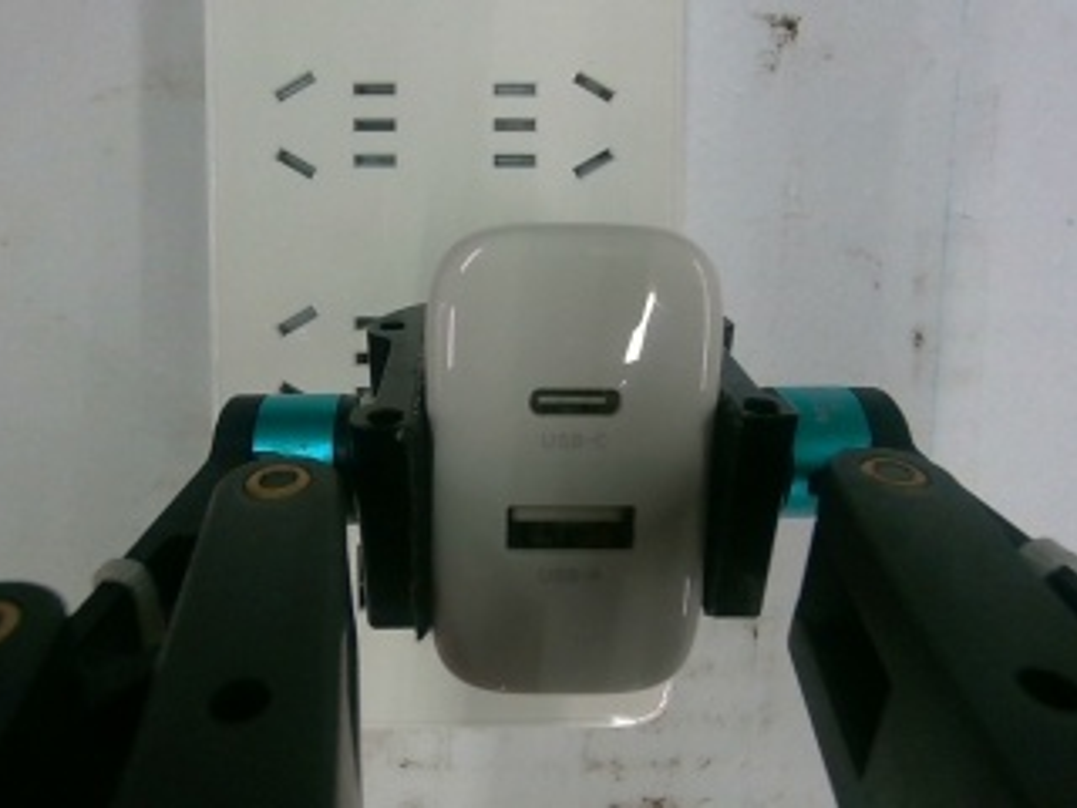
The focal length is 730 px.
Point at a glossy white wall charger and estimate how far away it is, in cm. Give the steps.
Location: (577, 308)
Endpoints: (575, 227), (575, 691)
Span in the image = 691 − 227 = 464 px
Physical span ≈ 5.9 cm
Depth = focal length × physical span ÷ span in the image = 730 × 5.9 ÷ 464 = 9.3 cm
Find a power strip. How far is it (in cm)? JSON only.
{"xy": [422, 122], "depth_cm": 13.2}
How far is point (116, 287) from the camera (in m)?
0.162
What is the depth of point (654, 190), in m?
0.133
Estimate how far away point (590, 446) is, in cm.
8.8
